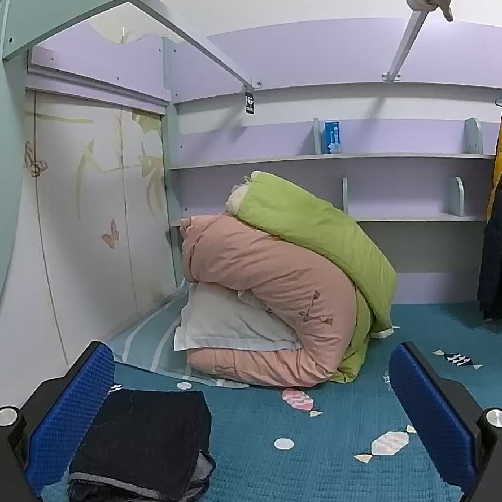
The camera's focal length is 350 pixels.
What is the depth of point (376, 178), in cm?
122.6
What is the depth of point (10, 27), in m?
0.53
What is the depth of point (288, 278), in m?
0.86
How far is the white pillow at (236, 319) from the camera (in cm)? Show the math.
Real size ≈ 16.0 cm
Opposite edges: (236, 291), (236, 349)
Size in the image = 349 - 291 = 58 px
Depth = focal length · real size / size in the image = 350 · 16.0 / 58 = 96.6 cm
